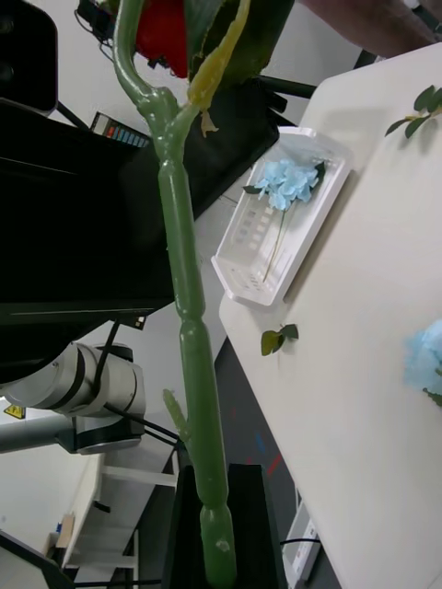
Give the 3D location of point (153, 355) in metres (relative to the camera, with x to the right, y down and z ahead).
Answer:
(-0.469, 0.448, 2.704)

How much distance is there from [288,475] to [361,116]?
1597 mm

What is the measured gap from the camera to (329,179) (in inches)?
29.59

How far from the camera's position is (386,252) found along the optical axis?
55.7 cm

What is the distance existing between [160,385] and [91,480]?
2.799 feet

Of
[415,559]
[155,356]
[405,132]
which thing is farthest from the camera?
[155,356]

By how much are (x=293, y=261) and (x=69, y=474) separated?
315.2cm

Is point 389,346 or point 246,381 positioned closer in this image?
point 389,346

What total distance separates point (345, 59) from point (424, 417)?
261.2cm

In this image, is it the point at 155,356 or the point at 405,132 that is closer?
the point at 405,132

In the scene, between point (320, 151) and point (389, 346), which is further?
point (320, 151)

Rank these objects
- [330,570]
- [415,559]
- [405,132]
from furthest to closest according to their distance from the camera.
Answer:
[330,570], [405,132], [415,559]

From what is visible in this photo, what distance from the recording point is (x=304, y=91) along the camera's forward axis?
109.4 cm

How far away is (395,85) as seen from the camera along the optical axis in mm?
655

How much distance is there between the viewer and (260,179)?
35.44 inches

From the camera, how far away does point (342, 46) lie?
7.524 feet

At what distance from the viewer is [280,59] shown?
2.243 m

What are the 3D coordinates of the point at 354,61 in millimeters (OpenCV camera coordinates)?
(909, -1540, 2346)

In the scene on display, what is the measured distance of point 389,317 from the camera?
0.514m

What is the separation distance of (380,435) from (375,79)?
2.217 feet

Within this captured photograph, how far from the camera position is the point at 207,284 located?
256.9 centimetres

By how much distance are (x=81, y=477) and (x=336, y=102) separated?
3.346m

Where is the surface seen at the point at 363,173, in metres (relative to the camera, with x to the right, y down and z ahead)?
(0.273, -0.227, 0.668)
